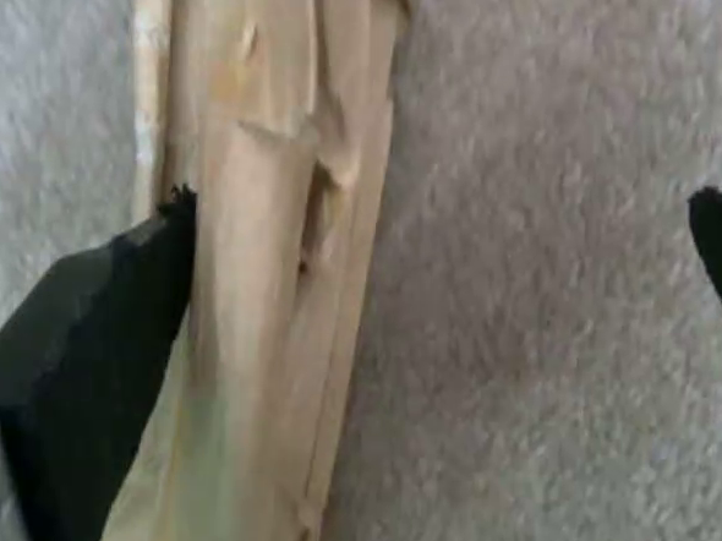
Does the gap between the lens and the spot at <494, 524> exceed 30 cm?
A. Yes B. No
B

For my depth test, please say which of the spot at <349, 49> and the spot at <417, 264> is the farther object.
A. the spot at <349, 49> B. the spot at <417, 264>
B

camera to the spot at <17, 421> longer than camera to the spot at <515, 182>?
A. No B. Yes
A

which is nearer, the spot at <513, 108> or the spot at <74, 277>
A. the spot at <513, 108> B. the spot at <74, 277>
B

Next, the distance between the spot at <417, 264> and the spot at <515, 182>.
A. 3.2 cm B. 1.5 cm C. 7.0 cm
A

